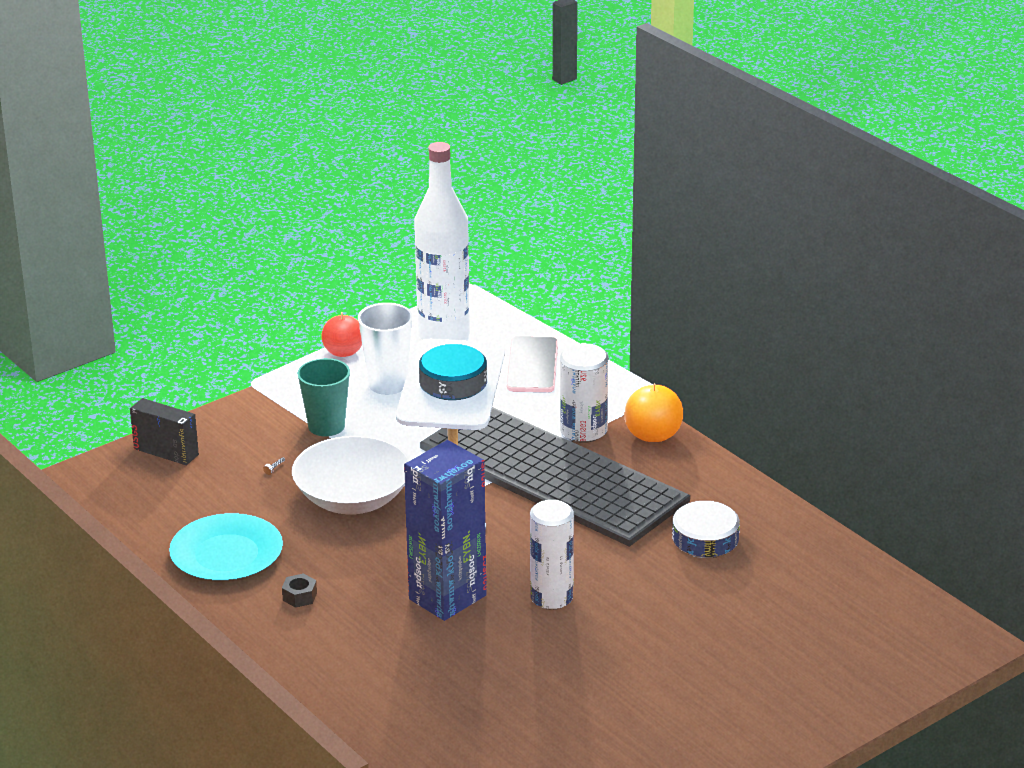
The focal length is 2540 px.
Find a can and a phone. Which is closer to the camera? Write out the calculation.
Can: at (706, 529), depth ≈ 321.9 cm
Phone: at (532, 364), depth ≈ 360.6 cm
Comparison: 321.9 < 360.6
Closer to the camera: can
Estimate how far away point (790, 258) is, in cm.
366.6
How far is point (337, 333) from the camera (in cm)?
360.7
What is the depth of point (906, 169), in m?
3.404
